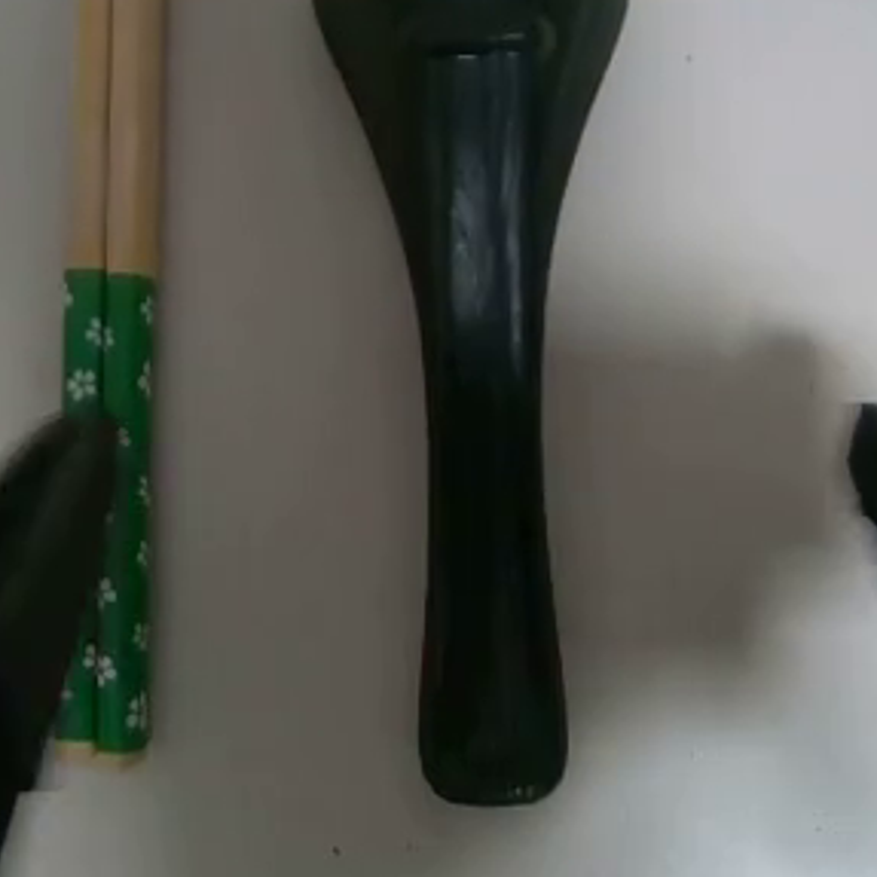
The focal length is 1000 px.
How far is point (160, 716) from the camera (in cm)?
16.2
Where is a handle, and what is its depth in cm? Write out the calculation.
Location: (493, 670)
Edges: (462, 44), (496, 801)
Span in the image = √((496 − 462)² + (801 − 44)²) = 758 px
Real span ≈ 10.9 cm
Depth = focal length × real span / span in the image = 1000 × 10.9 / 758 = 14.4 cm
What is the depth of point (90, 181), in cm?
15.6
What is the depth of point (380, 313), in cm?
16.3
